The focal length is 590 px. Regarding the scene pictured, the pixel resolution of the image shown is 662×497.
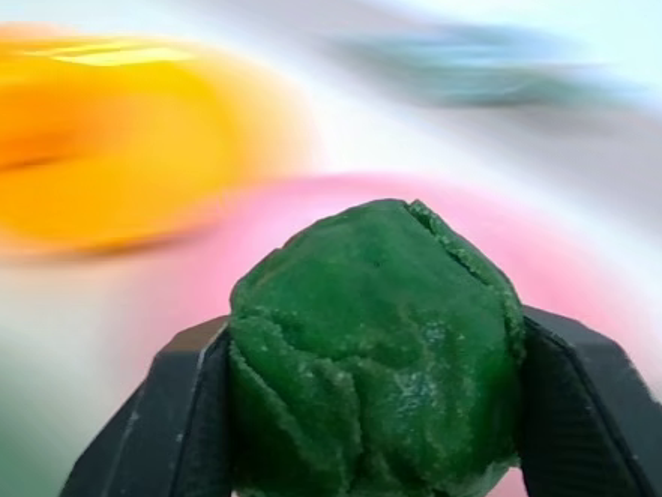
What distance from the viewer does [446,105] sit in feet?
1.431

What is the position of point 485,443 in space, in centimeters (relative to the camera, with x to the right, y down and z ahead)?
(2.1, 2.6, 7.8)

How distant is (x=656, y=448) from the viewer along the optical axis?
6.3 centimetres

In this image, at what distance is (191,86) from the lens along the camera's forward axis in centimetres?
36.8

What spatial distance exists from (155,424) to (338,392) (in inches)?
0.89

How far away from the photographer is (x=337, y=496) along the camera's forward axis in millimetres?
74

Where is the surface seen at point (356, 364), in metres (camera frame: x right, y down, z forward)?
(0.003, 0.015, 0.075)

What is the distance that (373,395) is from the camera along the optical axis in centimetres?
7.4

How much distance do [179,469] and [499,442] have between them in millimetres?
43

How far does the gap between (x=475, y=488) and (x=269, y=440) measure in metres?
0.029

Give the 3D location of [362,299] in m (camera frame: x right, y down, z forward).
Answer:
(0.004, 0.007, 0.081)

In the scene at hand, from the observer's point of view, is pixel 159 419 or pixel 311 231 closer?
pixel 159 419

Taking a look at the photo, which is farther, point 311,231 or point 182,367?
point 311,231

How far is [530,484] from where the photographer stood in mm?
81

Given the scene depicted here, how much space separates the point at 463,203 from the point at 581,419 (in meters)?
0.276

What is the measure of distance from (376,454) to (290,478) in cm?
1.2

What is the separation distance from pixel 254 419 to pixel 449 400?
0.026 meters

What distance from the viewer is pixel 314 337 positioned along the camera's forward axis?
0.258 ft

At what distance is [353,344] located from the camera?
7.7 cm

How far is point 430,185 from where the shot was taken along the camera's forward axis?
34.9 centimetres
